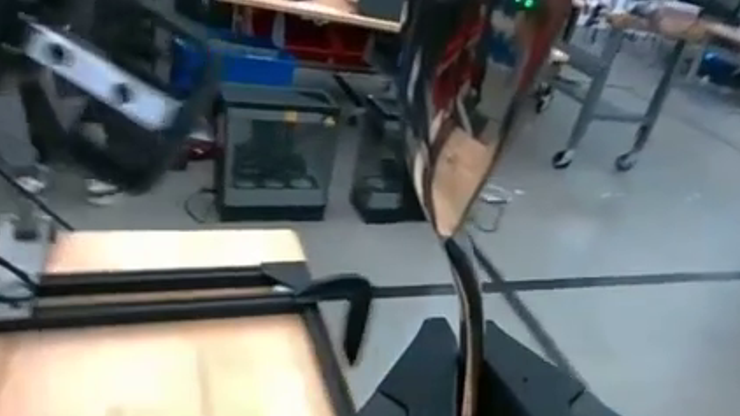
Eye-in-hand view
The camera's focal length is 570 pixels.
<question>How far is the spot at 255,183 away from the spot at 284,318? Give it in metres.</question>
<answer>Just about 1.809 m.</answer>
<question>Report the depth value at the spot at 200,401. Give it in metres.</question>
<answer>Its depth is about 0.546 m.</answer>
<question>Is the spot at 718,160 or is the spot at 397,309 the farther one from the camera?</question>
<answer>My answer is the spot at 718,160.</answer>
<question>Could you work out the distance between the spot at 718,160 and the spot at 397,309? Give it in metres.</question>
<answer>About 3.608 m.</answer>
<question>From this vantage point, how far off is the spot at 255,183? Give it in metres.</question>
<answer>Around 2.428 m.</answer>
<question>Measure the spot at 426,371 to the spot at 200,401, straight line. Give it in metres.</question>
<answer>roughly 0.524 m</answer>
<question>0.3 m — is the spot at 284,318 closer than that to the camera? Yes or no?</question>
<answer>No.</answer>
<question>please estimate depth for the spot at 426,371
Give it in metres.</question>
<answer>Estimated at 0.079 m.</answer>
